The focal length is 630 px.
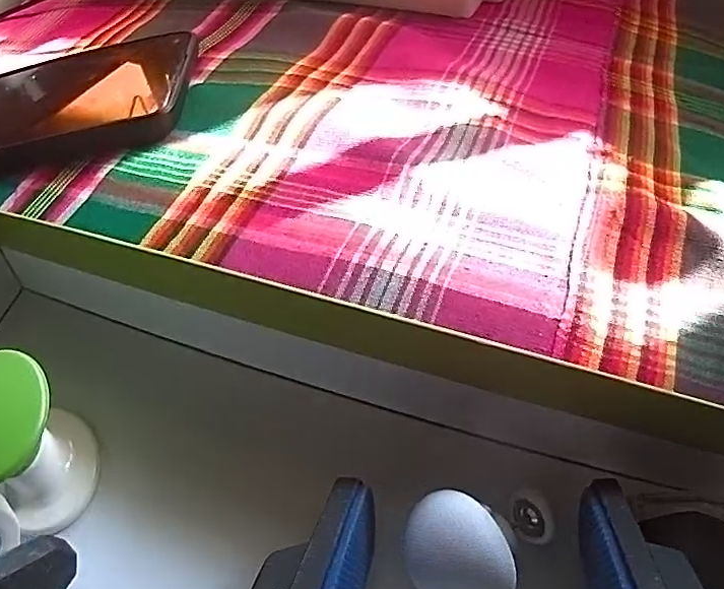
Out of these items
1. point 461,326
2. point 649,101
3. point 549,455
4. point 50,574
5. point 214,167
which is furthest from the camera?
point 649,101

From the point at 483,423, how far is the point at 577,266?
6.5cm

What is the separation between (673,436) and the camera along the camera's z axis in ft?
0.362

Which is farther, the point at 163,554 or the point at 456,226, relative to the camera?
the point at 456,226

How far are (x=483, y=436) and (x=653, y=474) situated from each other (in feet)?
0.128

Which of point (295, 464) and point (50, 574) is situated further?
point (295, 464)

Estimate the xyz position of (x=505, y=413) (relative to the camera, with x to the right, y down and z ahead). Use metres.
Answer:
(0.029, 0.025, 0.126)

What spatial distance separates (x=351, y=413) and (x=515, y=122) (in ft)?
0.426

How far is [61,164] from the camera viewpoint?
22.0 centimetres

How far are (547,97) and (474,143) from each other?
47 millimetres

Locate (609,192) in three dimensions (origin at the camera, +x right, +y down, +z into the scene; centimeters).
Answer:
(8.0, -3.4, 19.1)

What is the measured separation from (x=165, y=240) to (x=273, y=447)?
0.261 feet

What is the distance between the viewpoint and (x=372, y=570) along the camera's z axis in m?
0.121

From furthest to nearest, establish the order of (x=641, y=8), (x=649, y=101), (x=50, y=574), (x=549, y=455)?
(x=641, y=8) > (x=649, y=101) > (x=549, y=455) > (x=50, y=574)

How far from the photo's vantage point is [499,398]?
123mm

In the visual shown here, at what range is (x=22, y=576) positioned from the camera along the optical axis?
0.336 feet

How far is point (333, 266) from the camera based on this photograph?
0.571 ft

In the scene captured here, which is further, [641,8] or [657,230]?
[641,8]

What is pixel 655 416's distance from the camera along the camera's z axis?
0.108 metres

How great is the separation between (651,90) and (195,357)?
20.9cm

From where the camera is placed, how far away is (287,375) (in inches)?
5.81

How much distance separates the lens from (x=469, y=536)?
101 millimetres

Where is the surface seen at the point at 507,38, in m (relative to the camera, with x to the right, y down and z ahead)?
(0.062, -0.118, 0.264)
